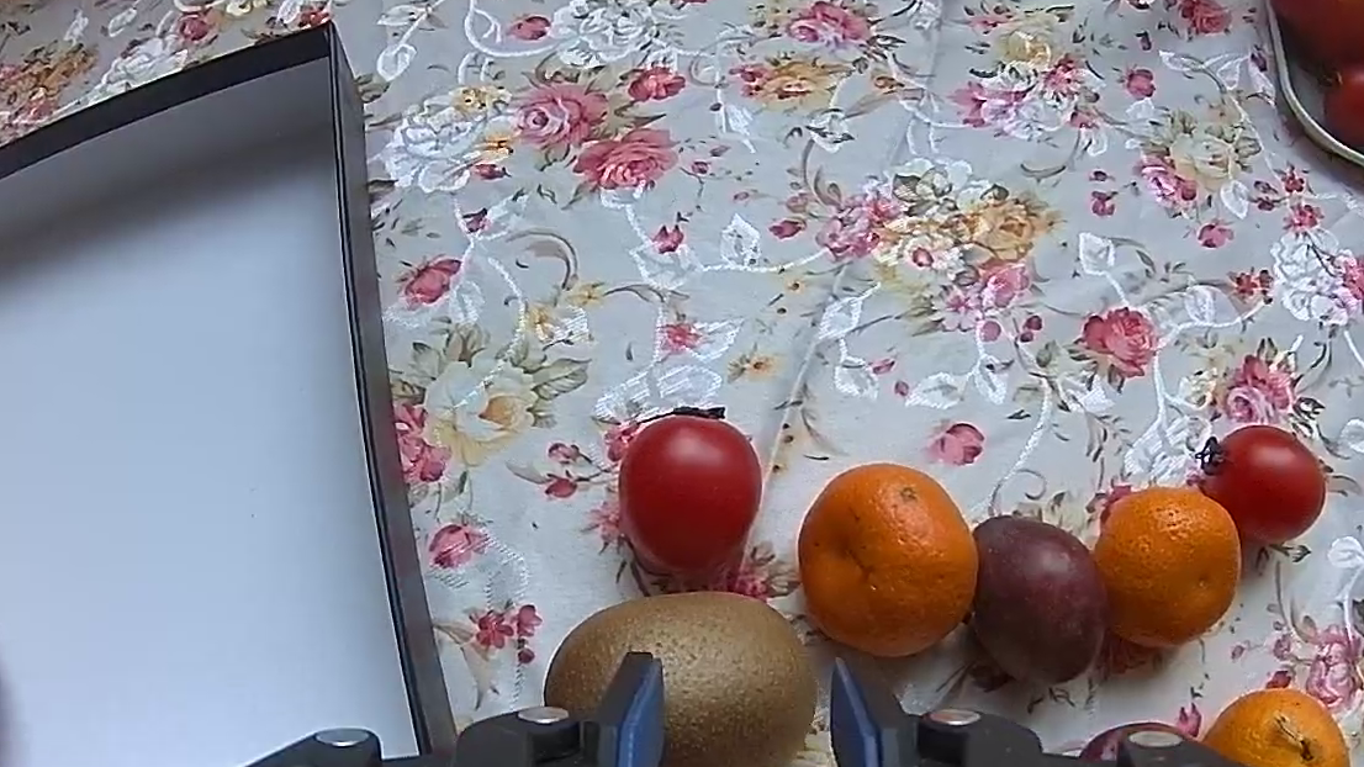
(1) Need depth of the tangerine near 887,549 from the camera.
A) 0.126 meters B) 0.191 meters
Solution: B)
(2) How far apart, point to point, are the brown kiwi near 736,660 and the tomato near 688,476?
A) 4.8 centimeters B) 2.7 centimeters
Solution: A)
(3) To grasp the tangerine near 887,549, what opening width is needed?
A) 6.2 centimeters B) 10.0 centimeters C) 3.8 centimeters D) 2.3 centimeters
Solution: C)
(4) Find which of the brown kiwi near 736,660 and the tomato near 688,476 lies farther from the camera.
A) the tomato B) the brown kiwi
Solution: A)
